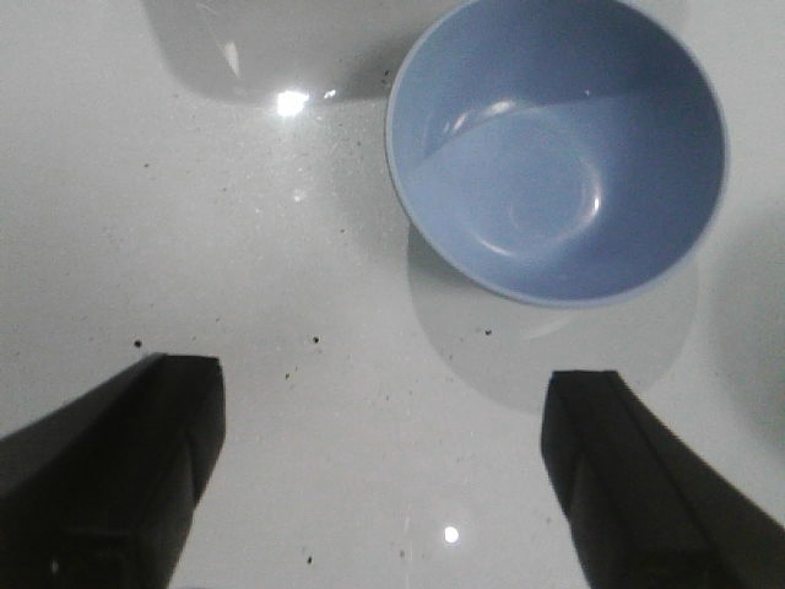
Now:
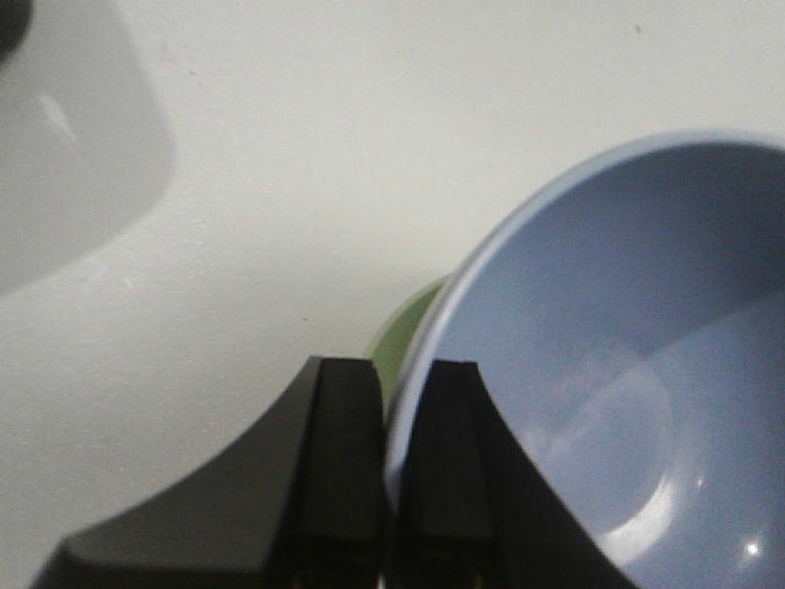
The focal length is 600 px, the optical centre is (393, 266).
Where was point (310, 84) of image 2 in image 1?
out of view
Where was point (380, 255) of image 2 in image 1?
out of view
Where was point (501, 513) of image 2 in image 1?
on the gripper
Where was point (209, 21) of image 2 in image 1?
out of view
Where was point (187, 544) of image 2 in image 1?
on the gripper
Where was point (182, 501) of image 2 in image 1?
on the gripper
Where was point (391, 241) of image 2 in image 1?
out of view
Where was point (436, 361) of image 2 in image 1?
on the gripper
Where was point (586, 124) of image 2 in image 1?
out of view
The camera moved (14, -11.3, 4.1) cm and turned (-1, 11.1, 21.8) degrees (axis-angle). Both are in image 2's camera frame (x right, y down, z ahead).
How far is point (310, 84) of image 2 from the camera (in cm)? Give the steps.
Match in image 1: out of view, so can't triangulate
Depth ≈ 30.8 cm
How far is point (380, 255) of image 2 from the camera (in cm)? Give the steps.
Match in image 1: out of view, so can't triangulate
Depth ≈ 28.9 cm
